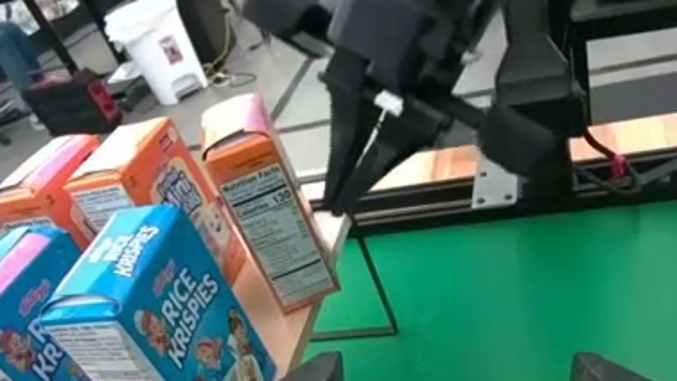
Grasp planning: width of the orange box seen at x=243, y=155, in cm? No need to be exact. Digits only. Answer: 4
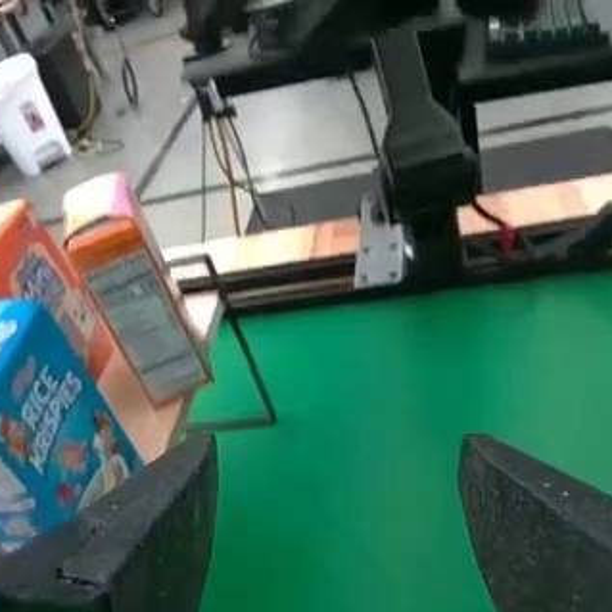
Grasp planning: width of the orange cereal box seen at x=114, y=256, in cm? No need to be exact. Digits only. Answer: 4
